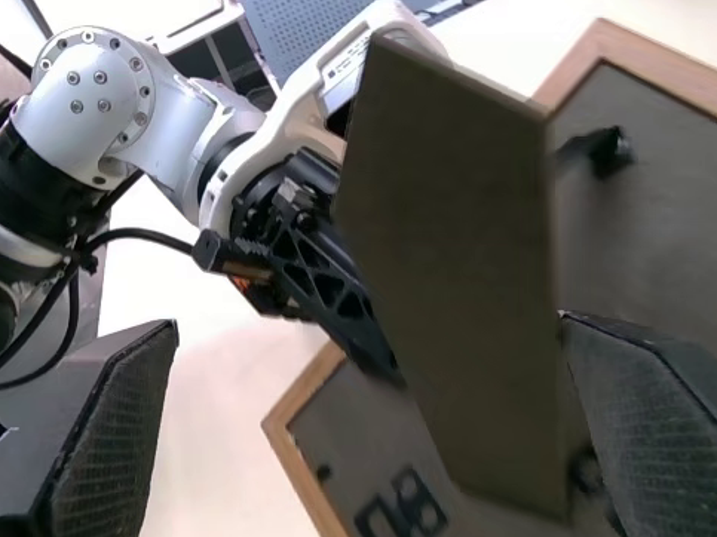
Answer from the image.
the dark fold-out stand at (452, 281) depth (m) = 0.11
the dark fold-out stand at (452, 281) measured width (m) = 0.04
